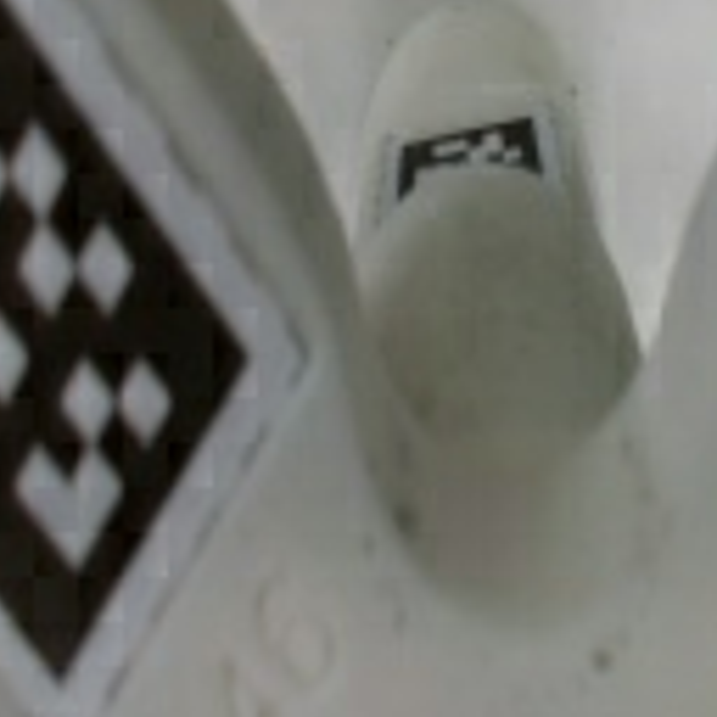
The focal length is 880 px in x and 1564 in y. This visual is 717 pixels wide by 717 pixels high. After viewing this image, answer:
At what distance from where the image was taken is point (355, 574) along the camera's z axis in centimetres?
6.3

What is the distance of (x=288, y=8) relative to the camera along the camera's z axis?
0.529 feet

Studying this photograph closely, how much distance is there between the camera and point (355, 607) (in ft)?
0.21

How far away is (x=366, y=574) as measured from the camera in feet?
0.20

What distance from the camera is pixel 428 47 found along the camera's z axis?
0.506ft

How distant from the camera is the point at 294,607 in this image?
0.06 meters

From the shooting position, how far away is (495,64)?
5.83 inches

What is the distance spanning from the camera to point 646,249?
0.17 metres

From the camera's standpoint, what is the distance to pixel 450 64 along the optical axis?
0.485 feet
